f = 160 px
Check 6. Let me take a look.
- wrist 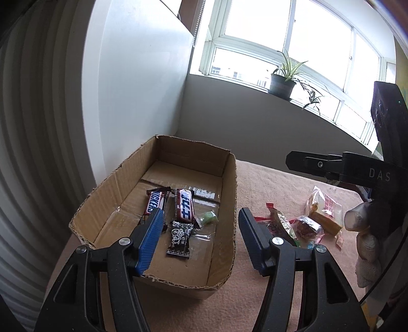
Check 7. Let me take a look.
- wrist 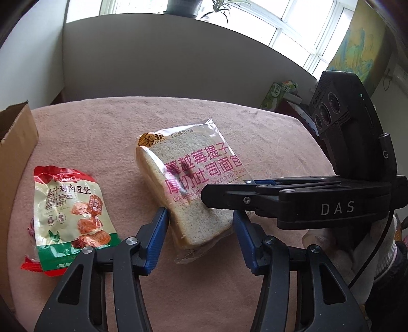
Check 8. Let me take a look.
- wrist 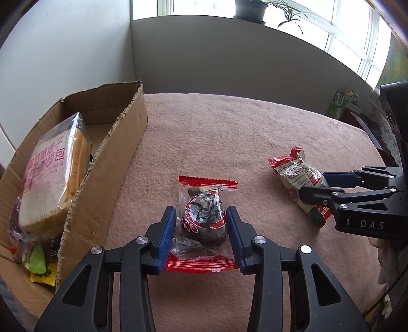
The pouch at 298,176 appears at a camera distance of 15 cm.
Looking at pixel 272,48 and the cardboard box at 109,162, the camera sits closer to the cardboard box at 109,162.
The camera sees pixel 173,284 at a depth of 10 cm.
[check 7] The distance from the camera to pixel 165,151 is 13 cm.
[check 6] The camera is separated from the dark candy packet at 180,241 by 18 cm.
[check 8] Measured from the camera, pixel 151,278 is 10 cm away.
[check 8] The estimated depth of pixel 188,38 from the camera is 47 cm.
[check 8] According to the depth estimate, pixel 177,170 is 16 cm from the camera.
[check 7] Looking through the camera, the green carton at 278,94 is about 75 cm away.
